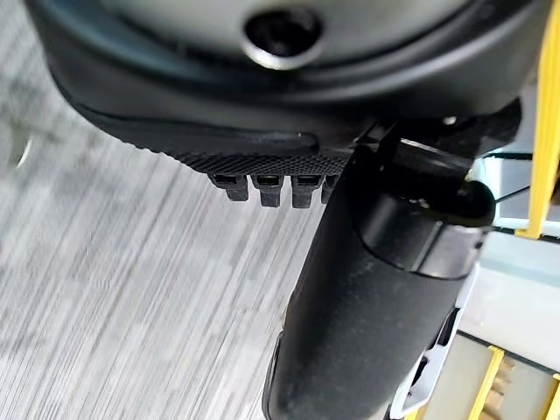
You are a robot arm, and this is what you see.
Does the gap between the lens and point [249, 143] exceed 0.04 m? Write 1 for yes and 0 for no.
1
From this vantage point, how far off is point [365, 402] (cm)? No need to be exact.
8 cm
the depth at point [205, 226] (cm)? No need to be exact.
68 cm
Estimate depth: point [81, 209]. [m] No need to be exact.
0.49 m
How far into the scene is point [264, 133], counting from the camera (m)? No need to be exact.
0.06 m
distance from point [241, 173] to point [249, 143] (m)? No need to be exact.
0.04 m
